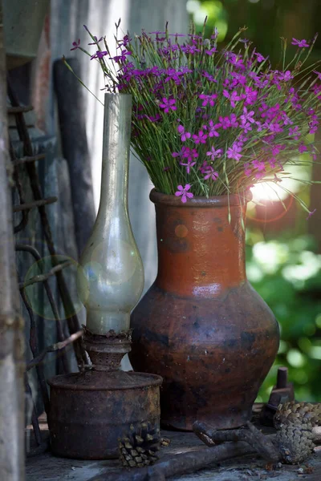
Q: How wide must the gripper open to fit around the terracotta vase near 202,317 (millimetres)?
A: 161 mm
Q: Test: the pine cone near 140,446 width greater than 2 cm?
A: Yes
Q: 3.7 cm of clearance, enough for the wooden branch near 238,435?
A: Yes
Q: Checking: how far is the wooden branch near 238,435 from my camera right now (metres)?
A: 1.174 m
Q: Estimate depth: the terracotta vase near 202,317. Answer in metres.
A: 1.305 m
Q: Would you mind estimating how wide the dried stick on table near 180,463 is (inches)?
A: 0.8 in
